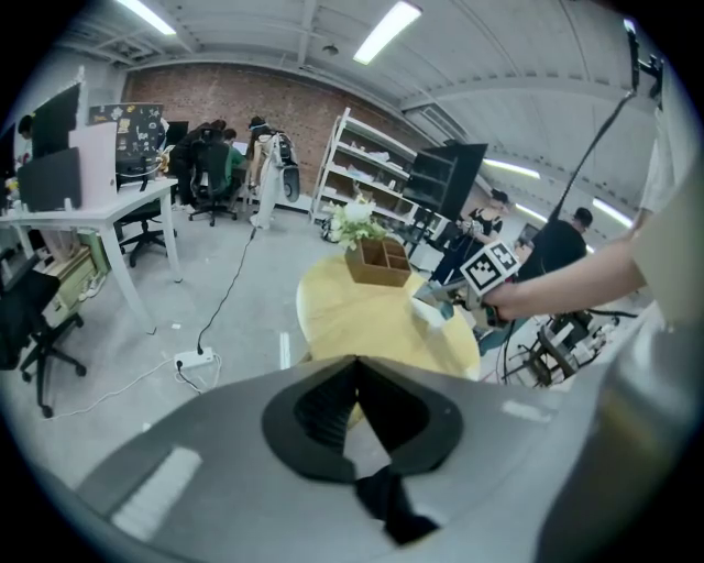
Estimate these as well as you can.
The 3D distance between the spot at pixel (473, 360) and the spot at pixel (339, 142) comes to 2.99 m.
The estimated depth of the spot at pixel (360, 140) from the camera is 2.65 m.
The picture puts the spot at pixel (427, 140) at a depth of 3.05 m.
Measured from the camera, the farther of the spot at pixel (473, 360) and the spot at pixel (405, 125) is the spot at pixel (405, 125).
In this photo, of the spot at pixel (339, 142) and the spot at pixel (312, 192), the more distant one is the spot at pixel (312, 192).
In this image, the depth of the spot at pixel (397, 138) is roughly 2.89 m.
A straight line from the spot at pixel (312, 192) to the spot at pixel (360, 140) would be 1.39 m long.
